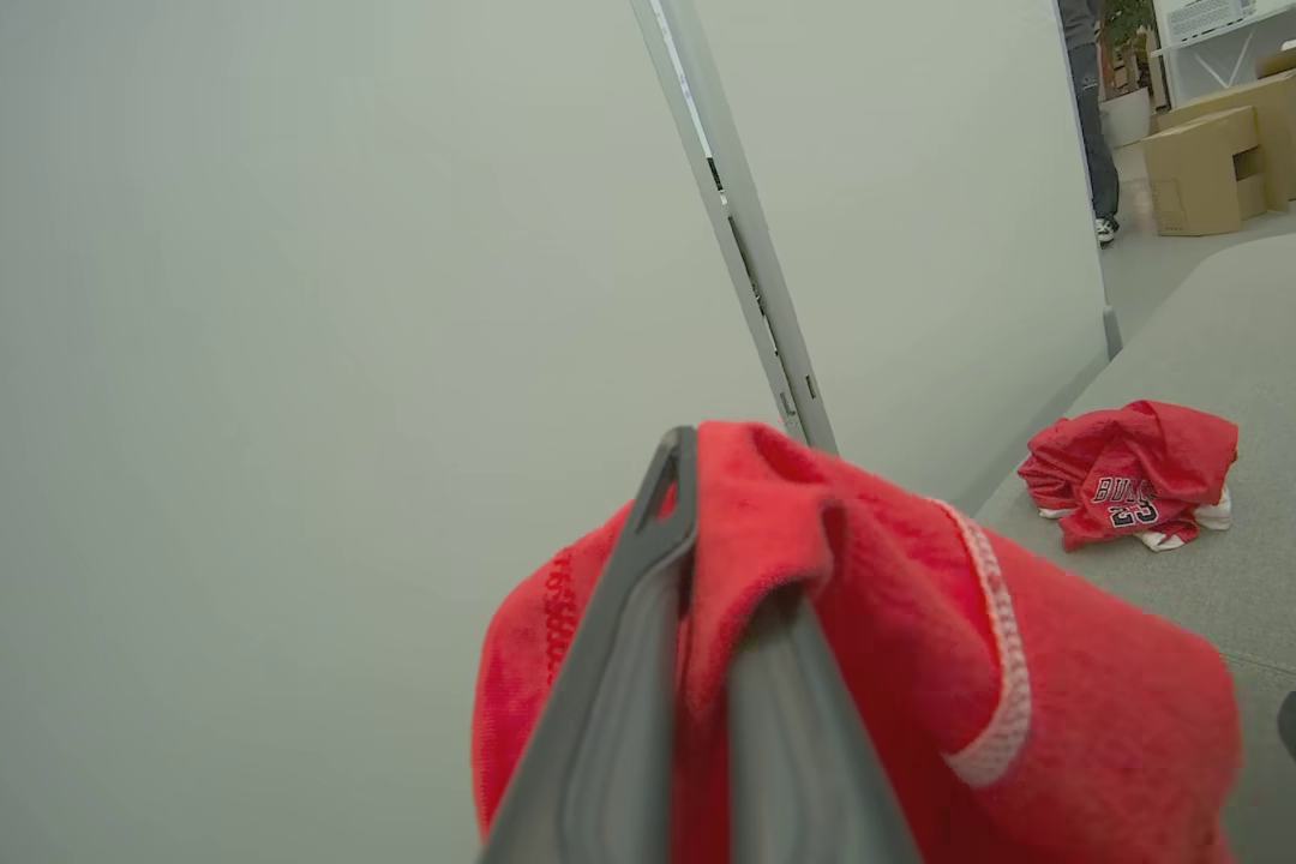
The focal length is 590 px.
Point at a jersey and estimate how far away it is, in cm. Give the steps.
Pixel: (1132, 475)
Edge pixels: (1128, 403), (1128, 535)
Apparent size = 535 - 403 = 132 px
Real size ≈ 11.8 cm
Distance from the camera = focal length × real size / apparent size = 590 × 11.8 / 132 = 52.7 cm
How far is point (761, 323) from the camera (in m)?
0.78
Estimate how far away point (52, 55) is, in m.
0.38
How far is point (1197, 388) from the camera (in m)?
0.68
